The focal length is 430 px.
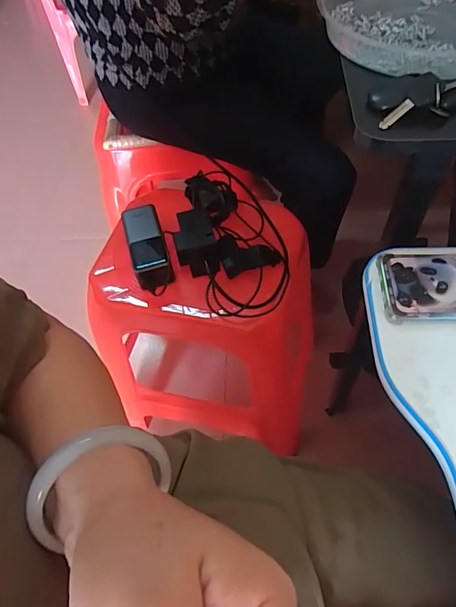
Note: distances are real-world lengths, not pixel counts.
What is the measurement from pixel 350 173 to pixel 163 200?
359 millimetres

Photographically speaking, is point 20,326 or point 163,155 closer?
point 20,326

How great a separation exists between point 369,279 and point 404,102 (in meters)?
0.17

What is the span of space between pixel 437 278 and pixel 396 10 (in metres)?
0.38

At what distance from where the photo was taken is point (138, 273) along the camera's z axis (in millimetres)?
635

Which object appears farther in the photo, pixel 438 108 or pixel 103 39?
pixel 103 39

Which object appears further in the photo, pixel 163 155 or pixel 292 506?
pixel 163 155

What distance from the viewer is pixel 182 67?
0.72 m

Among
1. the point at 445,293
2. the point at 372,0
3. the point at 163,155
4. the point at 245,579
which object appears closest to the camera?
the point at 245,579

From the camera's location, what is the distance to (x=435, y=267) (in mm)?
412

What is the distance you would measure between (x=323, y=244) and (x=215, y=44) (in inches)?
17.36

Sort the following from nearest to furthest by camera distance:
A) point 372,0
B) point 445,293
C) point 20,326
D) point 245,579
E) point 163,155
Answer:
point 245,579
point 20,326
point 445,293
point 372,0
point 163,155

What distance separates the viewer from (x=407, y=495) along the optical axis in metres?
0.45

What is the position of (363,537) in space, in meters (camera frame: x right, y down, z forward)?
(0.128, 0.216, 0.401)

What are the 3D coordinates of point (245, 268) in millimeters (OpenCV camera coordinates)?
(31, -55, 669)

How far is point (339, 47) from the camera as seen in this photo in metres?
0.47

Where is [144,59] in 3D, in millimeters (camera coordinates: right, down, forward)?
(-132, -400, 707)

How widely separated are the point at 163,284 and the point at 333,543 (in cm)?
40.1

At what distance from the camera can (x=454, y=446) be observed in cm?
33.1

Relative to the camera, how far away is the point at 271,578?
14.7 centimetres

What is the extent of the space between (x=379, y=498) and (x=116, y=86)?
2.421 feet

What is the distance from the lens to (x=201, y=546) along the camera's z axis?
0.498 ft

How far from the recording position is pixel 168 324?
0.66 m
